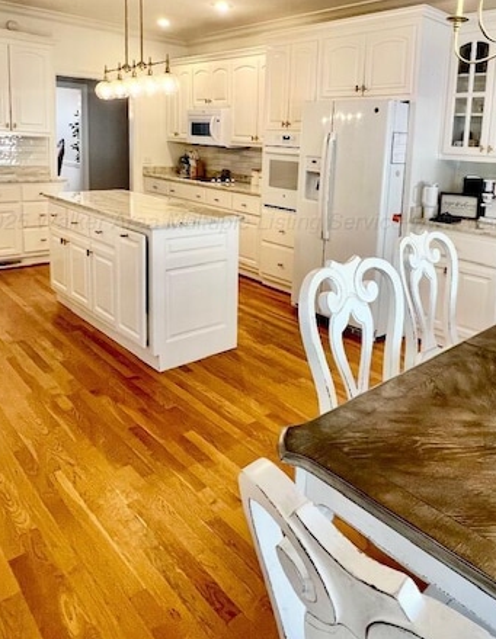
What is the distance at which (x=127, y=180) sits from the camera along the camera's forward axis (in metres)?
7.21

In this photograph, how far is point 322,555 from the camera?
55 cm

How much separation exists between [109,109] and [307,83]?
3.90 m

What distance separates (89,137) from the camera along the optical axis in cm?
678

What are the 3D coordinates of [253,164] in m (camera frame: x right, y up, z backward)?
(0.08, 1.74, -5.40)

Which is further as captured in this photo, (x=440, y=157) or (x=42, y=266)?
(x=42, y=266)

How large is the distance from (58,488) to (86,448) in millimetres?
264

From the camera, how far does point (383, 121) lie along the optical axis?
3.19 metres

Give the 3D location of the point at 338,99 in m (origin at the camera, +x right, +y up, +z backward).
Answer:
(0.69, 1.69, -3.55)

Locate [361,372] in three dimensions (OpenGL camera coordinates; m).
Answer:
(0.38, -0.16, -1.65)

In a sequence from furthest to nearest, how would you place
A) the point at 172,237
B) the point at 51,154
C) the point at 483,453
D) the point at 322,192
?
the point at 51,154
the point at 322,192
the point at 172,237
the point at 483,453

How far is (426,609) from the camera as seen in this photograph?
47cm

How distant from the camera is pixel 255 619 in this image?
172 centimetres

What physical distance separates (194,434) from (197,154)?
438cm

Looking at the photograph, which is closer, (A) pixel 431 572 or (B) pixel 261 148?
(A) pixel 431 572

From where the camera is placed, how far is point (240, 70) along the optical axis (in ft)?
15.5

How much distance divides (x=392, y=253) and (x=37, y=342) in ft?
8.08

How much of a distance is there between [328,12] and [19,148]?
11.5 ft

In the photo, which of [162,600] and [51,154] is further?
[51,154]

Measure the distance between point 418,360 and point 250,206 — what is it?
10.7 ft

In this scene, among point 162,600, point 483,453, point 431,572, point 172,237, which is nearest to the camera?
point 431,572

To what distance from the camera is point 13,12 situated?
4.99 m

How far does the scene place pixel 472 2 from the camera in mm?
3225
